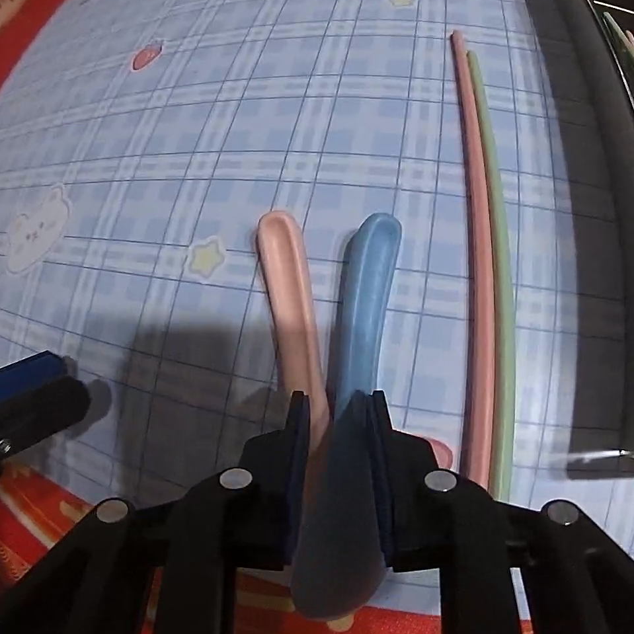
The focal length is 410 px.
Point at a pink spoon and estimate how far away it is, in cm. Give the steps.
Position in the image: (289, 294)
Edges: (275, 336), (316, 329)
Apparent span = sqrt((316 - 275)^2 + (336 - 329)^2) = 42 px
Physical span: about 1.5 cm
Depth = focal length * physical span / apparent span = 410 * 1.5 / 42 = 14.6 cm
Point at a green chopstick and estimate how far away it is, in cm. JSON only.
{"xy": [496, 255], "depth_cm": 14.5}
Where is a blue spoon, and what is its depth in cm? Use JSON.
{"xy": [363, 294], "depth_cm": 14.6}
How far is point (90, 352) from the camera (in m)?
0.170
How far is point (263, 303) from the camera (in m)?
0.160
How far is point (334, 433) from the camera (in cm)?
13.2
